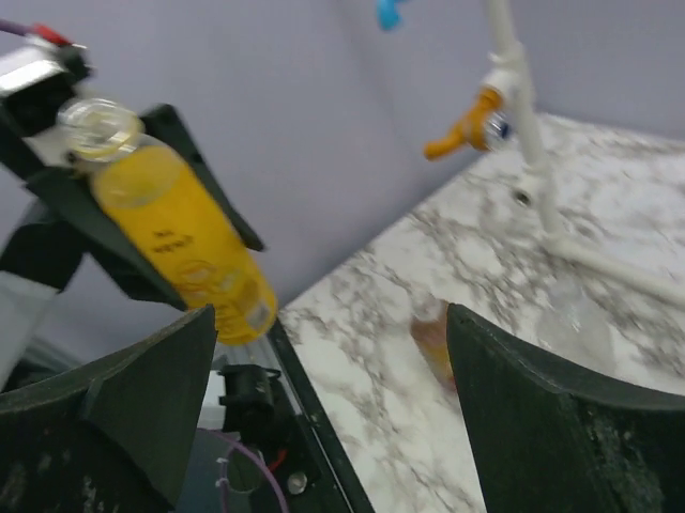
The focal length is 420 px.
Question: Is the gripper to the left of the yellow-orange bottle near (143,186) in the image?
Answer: No

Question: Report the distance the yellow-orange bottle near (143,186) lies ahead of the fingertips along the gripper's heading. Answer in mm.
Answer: About 80 mm.

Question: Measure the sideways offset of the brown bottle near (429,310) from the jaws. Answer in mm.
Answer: For the brown bottle near (429,310): 98 mm right.

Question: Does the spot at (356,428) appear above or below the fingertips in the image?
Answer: In the image, the spot at (356,428) is below the fingertips.

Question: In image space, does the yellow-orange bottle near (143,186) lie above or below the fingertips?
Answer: The yellow-orange bottle near (143,186) appears above the fingertips in the photo.

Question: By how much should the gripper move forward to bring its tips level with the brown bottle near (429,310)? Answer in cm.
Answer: Roughly 17.1 cm.

